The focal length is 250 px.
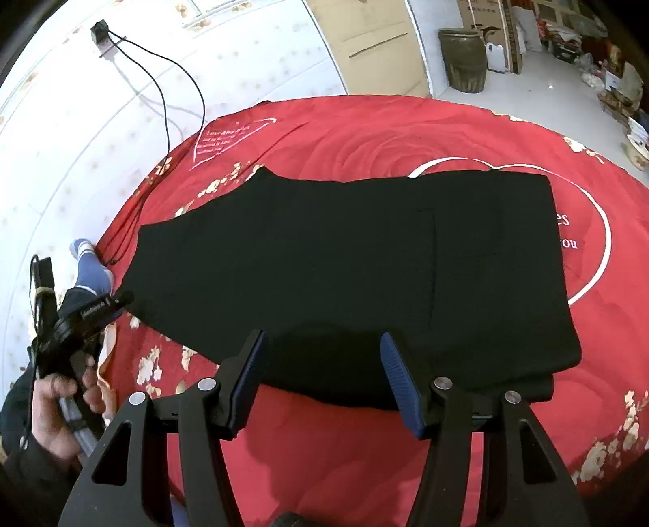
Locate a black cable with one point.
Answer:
(164, 99)

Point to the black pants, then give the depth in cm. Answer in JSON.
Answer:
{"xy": [348, 259], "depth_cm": 19.7}

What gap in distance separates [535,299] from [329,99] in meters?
0.516

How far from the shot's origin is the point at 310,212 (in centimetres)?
23.9

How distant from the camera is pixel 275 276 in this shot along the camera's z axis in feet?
0.726

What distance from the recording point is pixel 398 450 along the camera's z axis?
4.90 inches

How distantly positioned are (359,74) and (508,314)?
1.112 meters

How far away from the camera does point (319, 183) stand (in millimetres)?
253

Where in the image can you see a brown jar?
[462,61]

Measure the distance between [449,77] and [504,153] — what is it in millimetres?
1805

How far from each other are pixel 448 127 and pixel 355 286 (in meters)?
0.249

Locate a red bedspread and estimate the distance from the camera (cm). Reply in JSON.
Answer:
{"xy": [364, 133], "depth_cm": 28.8}

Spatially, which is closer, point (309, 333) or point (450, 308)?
point (450, 308)

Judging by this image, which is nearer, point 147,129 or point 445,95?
point 147,129

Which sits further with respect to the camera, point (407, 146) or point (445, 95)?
point (445, 95)

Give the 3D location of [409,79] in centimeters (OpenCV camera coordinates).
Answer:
(49.3, -109.7, 104.5)

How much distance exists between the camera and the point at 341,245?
207mm

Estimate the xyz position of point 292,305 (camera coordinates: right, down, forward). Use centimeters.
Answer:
(-2.5, 2.7, 19.9)

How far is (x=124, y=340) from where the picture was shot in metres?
0.291

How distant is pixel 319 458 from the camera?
13.9 cm

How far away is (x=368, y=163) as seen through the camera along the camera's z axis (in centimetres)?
25.6
